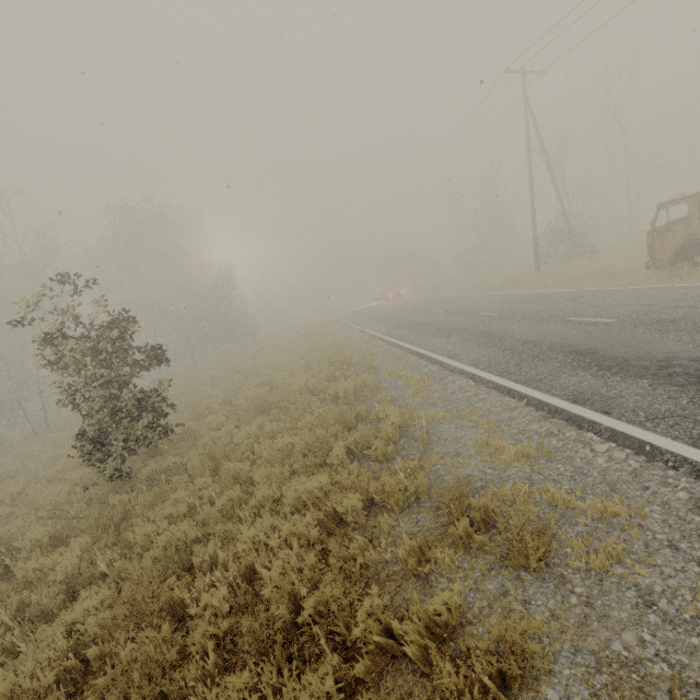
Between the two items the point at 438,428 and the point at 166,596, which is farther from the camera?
the point at 438,428

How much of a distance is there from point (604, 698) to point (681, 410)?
384cm

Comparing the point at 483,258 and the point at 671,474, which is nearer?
the point at 671,474

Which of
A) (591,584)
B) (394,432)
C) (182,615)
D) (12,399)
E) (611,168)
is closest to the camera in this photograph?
(591,584)

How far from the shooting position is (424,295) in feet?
104

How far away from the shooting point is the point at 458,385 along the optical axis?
27.5 ft

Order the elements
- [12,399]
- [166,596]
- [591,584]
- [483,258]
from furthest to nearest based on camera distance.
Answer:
[483,258] → [12,399] → [166,596] → [591,584]

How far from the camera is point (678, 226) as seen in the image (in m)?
11.6

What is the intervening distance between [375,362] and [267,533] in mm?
8921

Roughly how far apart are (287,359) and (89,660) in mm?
15676

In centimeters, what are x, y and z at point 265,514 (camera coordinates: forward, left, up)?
(511, 124, -240)

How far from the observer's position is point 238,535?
183 inches

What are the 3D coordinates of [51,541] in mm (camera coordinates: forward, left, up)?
(6688, 5695, -3668)

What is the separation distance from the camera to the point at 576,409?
18.0 feet

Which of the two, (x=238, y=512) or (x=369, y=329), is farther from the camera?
(x=369, y=329)

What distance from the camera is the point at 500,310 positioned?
46.7ft

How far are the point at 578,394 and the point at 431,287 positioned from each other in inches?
1196

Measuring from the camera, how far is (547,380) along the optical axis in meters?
6.77

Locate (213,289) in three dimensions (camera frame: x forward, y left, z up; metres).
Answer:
(31.70, 12.33, 5.50)

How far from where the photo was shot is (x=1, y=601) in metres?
5.42

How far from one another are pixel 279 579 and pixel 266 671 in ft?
2.84

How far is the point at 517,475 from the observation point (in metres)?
4.67
